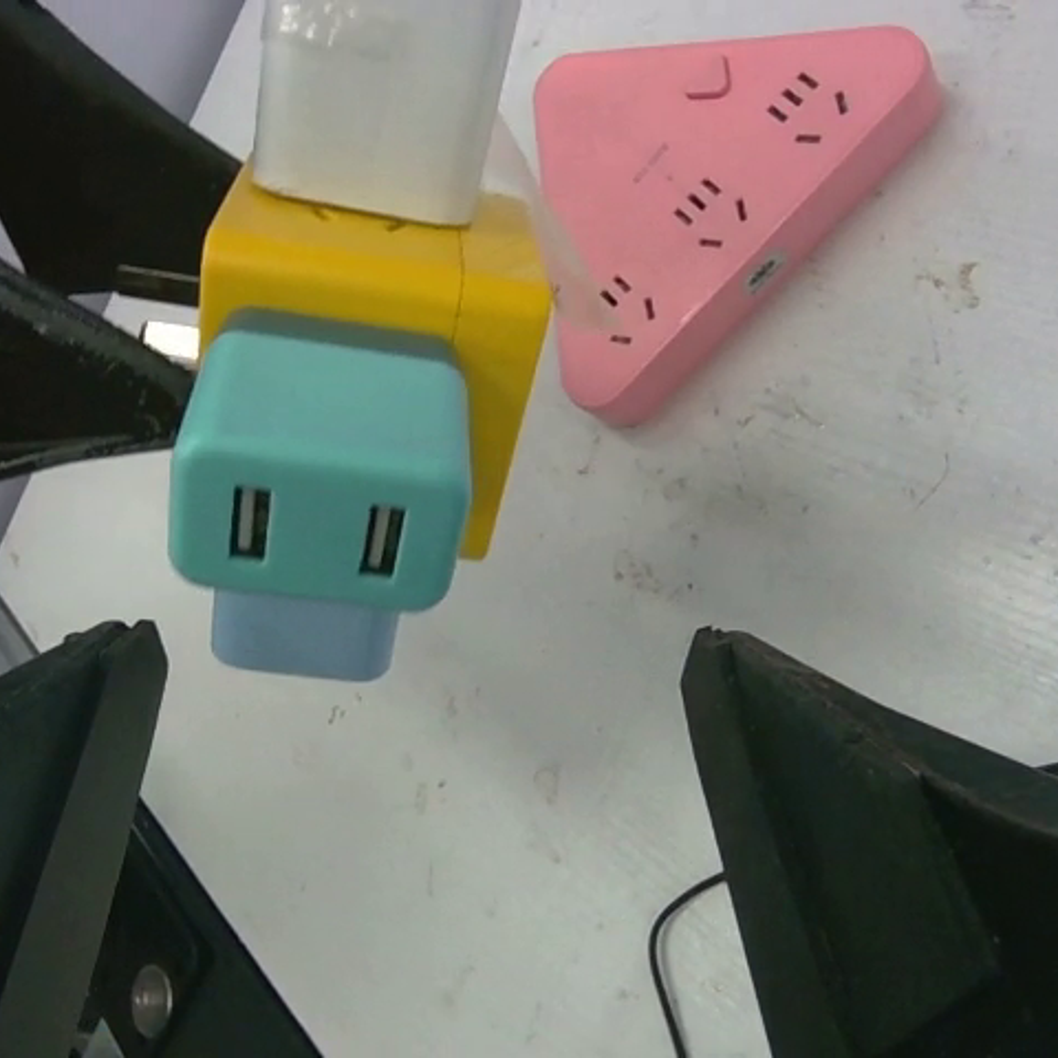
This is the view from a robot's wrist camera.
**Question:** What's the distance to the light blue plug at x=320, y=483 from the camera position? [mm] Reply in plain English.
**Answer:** Measured from the camera, the light blue plug at x=320, y=483 is 124 millimetres away.

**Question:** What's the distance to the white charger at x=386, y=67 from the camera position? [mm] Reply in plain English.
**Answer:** Measured from the camera, the white charger at x=386, y=67 is 158 millimetres away.

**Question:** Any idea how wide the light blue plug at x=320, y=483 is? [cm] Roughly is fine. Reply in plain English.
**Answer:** Edge to edge, the light blue plug at x=320, y=483 spans 4 centimetres.

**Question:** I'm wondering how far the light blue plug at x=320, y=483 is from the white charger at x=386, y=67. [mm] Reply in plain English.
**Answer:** From the white charger at x=386, y=67 to the light blue plug at x=320, y=483 it is 79 millimetres.

